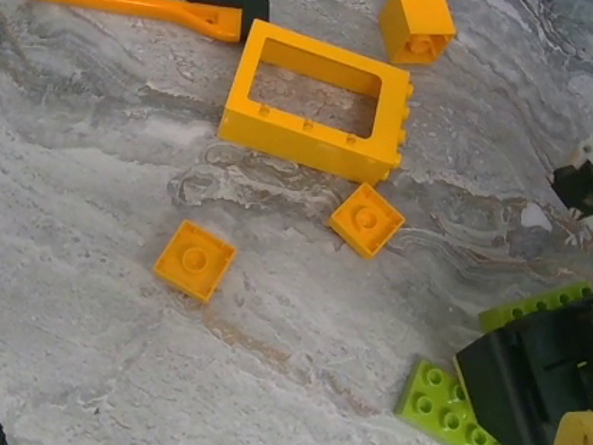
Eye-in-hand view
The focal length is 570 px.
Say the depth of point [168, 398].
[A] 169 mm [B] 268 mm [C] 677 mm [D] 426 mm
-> B
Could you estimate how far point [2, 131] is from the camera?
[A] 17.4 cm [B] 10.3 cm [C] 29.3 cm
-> C
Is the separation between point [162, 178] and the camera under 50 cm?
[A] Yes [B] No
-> A
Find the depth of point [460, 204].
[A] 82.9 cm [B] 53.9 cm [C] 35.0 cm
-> C
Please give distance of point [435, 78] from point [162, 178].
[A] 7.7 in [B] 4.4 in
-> A
